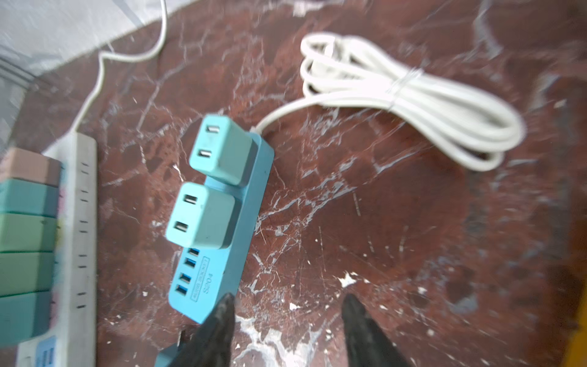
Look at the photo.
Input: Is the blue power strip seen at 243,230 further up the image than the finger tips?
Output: Yes.
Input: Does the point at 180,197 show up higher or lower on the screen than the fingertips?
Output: The point at 180,197 is higher in the photo.
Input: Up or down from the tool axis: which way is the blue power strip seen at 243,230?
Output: It's down in the gripper's frame.
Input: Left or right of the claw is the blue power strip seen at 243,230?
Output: left
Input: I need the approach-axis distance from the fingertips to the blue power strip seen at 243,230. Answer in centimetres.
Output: 8.8 cm ahead.
